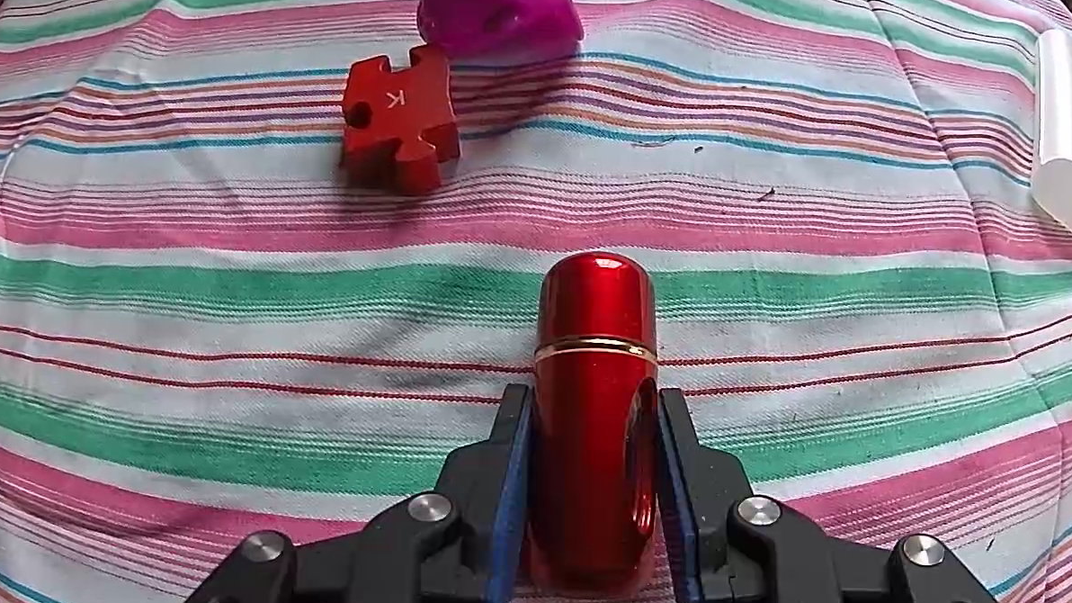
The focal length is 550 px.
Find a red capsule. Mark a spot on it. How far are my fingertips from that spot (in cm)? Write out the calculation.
Where the fingertips would meet: pixel (594, 410), depth ≈ 12.9 cm
Red capsule: pixel (595, 362), depth ≈ 10.7 cm
Ahead = object depth - fingertip depth = 10.7 - 12.9 = -2.2 cm
Right of the fingertips ≈ 0.0 cm
Down from the fingertips ≈ -1.6 cm
Total distance = sqrt(ahead^2 + right^2 + down^2) = sqrt((-2.2)^2 + 0.0^2 + (-1.6)^2) = 2.7 cm
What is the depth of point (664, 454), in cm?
9.8
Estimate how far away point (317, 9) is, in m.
0.179
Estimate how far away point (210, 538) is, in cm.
9.4
